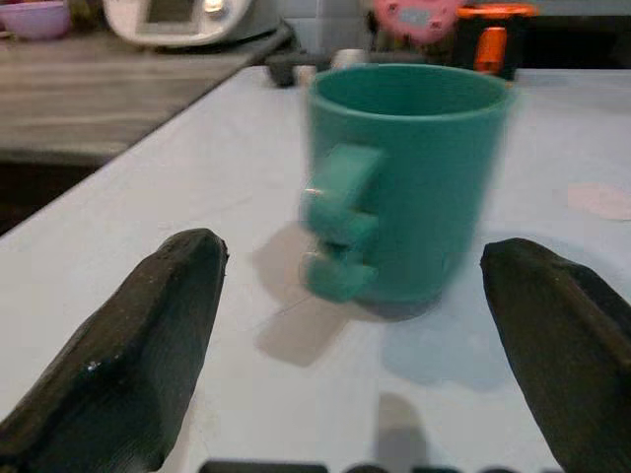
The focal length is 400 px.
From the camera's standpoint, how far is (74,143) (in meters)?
0.373

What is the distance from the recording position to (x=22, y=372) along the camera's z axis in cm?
16.5

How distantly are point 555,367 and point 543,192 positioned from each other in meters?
0.235

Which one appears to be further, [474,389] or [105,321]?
[474,389]

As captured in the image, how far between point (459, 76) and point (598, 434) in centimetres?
15.4

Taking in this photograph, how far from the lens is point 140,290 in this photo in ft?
0.225

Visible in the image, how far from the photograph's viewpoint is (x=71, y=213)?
27.1cm

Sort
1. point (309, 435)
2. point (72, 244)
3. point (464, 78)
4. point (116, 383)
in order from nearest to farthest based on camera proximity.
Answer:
point (116, 383), point (309, 435), point (464, 78), point (72, 244)

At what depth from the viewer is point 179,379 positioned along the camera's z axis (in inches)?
2.90

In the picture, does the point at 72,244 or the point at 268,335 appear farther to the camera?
the point at 72,244

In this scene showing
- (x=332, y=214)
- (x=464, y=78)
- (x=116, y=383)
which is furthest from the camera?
(x=464, y=78)

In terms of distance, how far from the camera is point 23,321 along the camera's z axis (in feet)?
0.620

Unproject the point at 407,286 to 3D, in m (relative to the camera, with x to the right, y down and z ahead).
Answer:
(0.038, 0.022, 0.165)

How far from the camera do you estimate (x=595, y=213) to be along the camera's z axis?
0.825ft

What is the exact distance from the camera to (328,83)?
17.2 cm

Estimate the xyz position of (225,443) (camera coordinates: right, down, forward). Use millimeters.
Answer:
(-32, 74, 139)

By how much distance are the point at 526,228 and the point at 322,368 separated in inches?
6.20

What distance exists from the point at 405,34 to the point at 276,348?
48.6cm

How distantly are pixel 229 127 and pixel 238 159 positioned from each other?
8.0 centimetres

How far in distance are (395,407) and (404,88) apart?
0.463 feet

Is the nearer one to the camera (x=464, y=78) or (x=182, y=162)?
(x=464, y=78)

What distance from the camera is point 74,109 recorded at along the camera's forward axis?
45.4cm

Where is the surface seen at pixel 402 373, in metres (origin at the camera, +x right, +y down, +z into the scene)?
(0.035, 0.057, 0.160)
